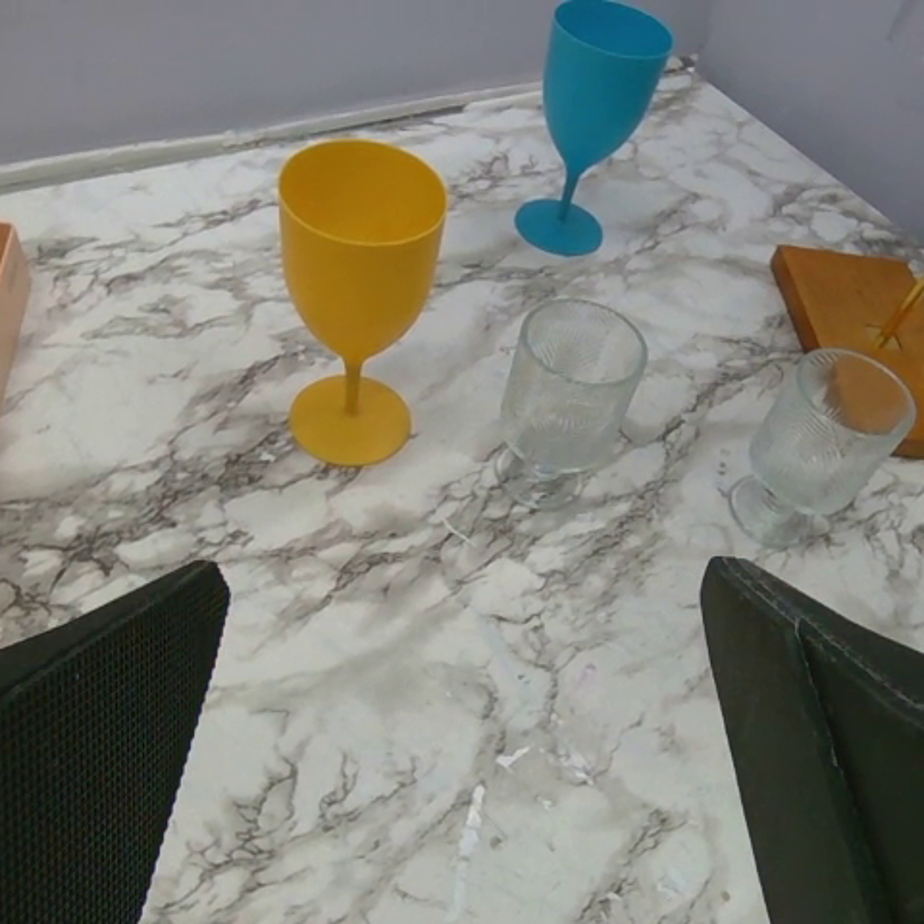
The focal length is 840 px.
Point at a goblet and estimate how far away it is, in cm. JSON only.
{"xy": [360, 191], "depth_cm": 43.1}
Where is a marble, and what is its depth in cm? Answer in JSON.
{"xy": [457, 765], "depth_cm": 40.1}
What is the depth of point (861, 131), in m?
0.846
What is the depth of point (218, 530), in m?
0.458
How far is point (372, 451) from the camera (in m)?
0.507
